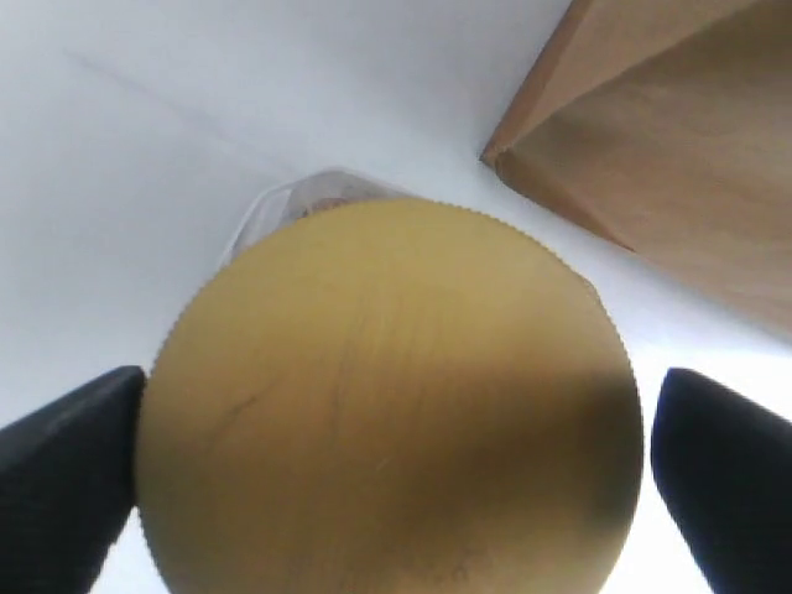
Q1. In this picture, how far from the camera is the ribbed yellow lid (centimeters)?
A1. Roughly 11.2 centimeters

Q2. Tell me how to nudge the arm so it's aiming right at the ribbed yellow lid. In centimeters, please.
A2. Left: 0.2 centimeters, up: 1.1 centimeters

